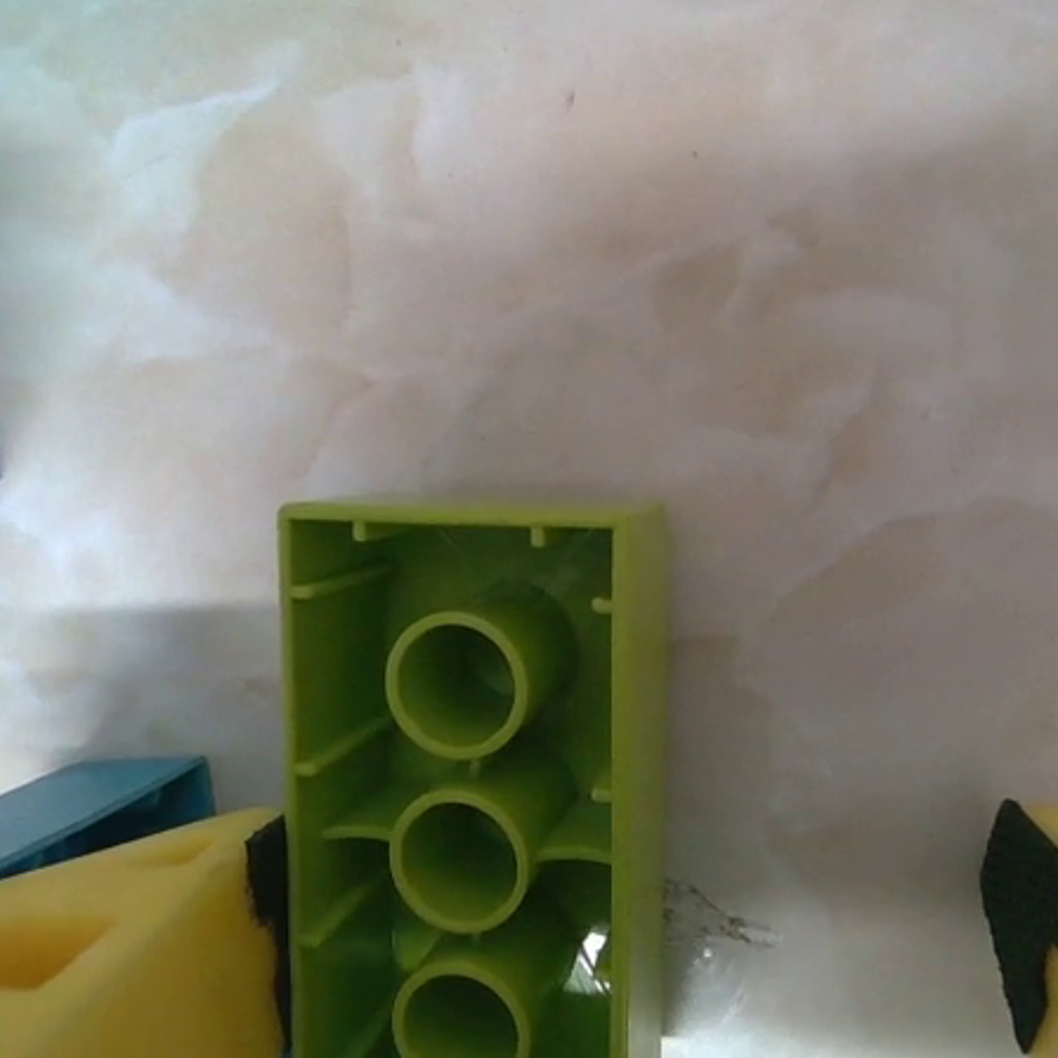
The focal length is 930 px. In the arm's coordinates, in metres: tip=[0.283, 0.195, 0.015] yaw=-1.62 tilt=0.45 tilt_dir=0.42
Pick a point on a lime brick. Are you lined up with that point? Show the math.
Lime brick: at (473, 752)
Where the gripper would land: (656, 852)
Gap right in the picture: about -0.015 m
Gap up in the picture: about 0.012 m
Picture right, in the arm's axes = (cos(yaw), sin(yaw)) = (cos(-1.62), sin(-1.62)) = (-0.049, -0.999)
Picture up, in the arm's axes = (-sin(yaw), cos(yaw)) = (0.999, -0.049)
Move = gap right * picture right + gap up * picture up = -0.015 * (-0.049, -0.999) + 0.012 * (0.999, -0.049) = (0.013, 0.014) m
New position = tip + move = (0.283, 0.195) + (0.013, 0.014) = (0.296, 0.209) m
Length of the move = sqrt(0.013^2 + 0.014^2) = 0.019 m
Lined up (within 0.02 m)? 0.019 < 0.02, so yes
